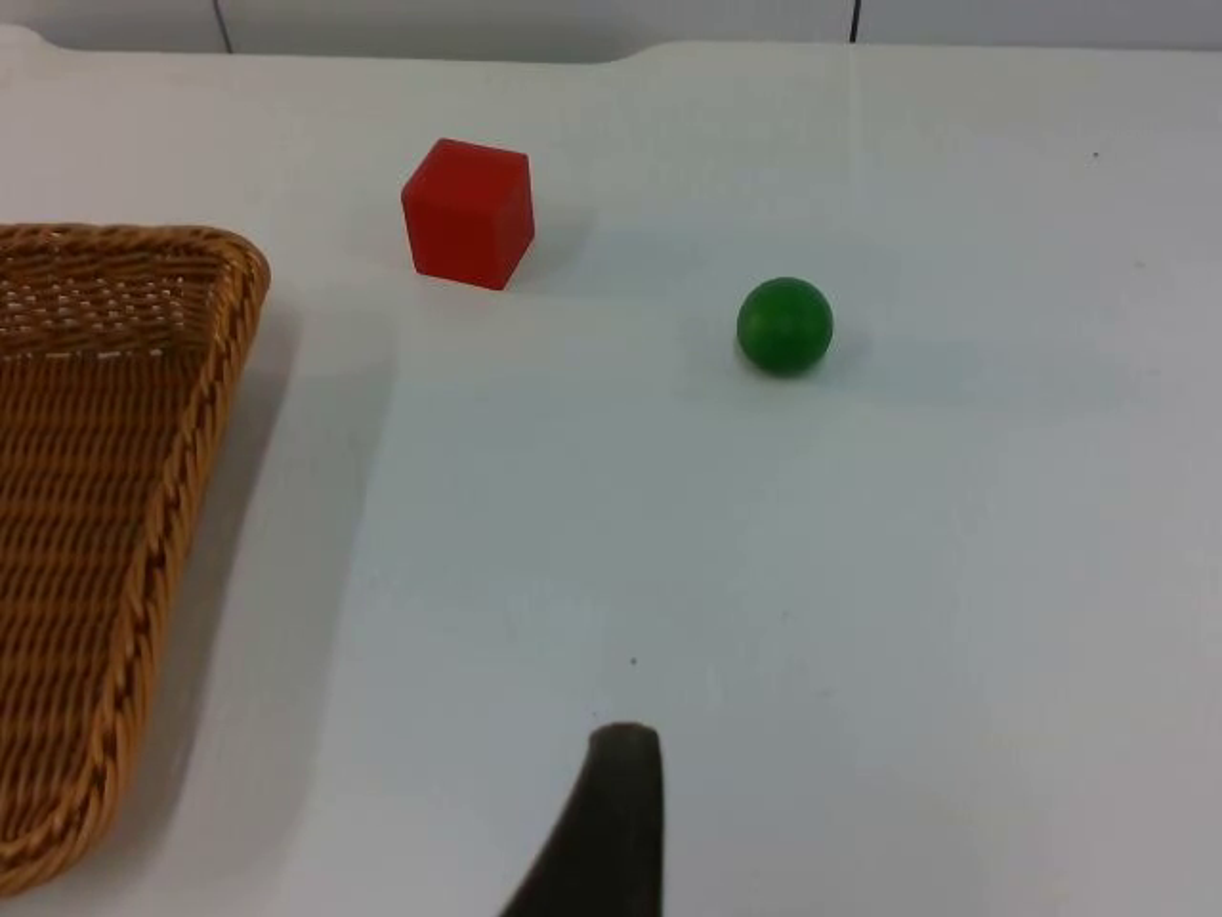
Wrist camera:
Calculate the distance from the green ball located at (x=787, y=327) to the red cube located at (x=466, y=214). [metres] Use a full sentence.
The estimated distance from the red cube located at (x=466, y=214) to the green ball located at (x=787, y=327) is 0.161 metres.
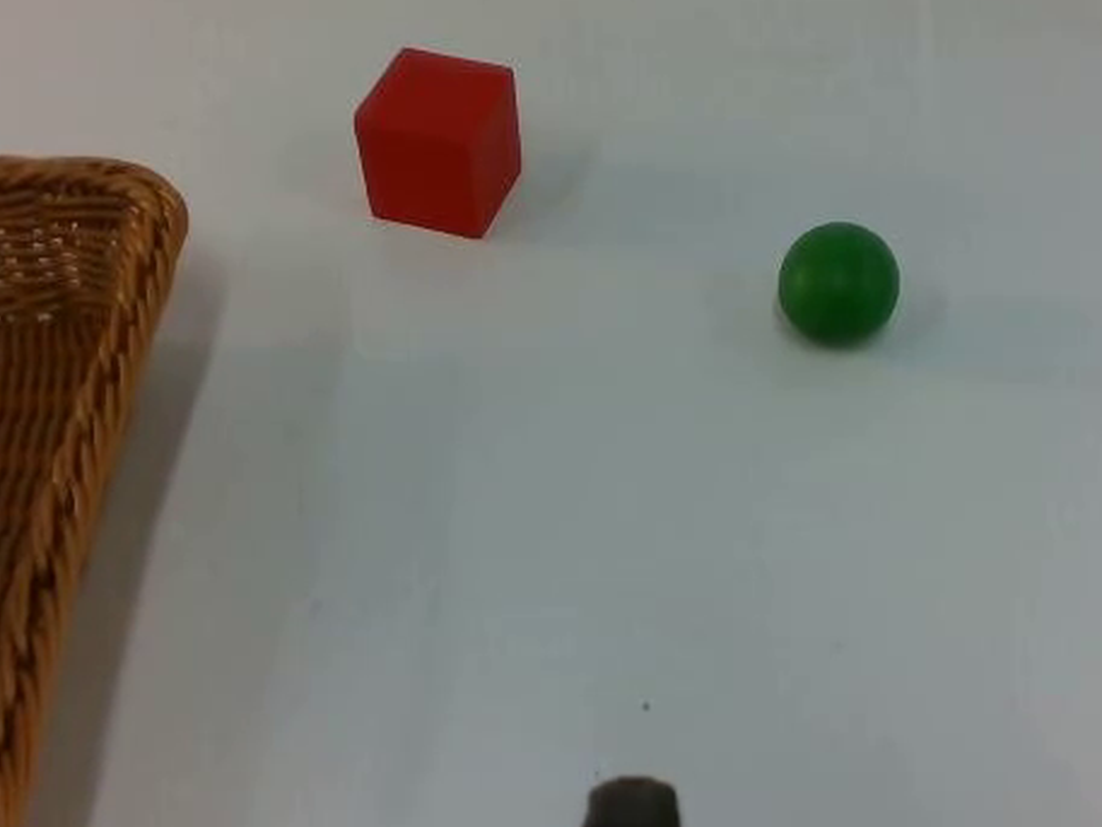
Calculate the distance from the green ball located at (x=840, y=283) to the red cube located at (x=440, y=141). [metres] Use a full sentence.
The estimated distance from the red cube located at (x=440, y=141) to the green ball located at (x=840, y=283) is 0.159 metres.
